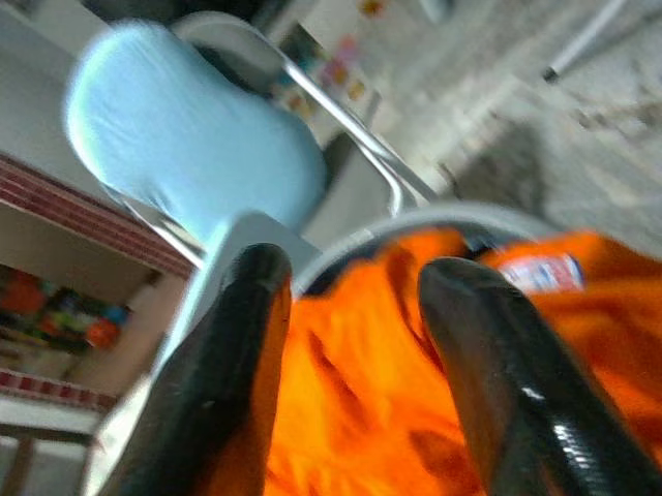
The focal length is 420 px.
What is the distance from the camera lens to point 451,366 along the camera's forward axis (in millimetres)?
87

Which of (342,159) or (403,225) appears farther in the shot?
(342,159)

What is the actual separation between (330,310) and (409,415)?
0.078 metres

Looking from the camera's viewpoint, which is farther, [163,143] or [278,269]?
[163,143]

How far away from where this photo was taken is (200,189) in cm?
74.1

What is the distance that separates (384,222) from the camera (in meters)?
0.323

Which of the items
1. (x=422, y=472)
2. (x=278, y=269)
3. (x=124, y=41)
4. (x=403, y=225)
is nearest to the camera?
(x=278, y=269)

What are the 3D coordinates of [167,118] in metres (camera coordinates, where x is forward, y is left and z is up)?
(0.712, 0.289, 0.226)

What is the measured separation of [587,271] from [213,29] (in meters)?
0.761

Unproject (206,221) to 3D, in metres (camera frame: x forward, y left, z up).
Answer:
(0.757, 0.235, 0.052)

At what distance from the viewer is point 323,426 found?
0.644 feet

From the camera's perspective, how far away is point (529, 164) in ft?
3.231

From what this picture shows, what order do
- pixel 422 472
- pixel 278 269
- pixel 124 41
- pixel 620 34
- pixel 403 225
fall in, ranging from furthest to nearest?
1. pixel 620 34
2. pixel 124 41
3. pixel 403 225
4. pixel 422 472
5. pixel 278 269

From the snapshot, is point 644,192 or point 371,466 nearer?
point 371,466

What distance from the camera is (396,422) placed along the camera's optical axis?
7.04 inches

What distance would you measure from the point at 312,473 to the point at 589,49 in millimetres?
1180

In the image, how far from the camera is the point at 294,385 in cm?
21.9

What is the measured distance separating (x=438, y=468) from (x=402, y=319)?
5.9 centimetres

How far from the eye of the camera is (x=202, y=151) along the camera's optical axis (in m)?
0.723

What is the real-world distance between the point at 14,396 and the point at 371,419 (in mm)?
1297

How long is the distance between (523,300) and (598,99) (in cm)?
107.6

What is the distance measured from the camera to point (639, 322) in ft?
0.480

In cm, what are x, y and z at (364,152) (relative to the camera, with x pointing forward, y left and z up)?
(75.1, -5.0, 17.5)
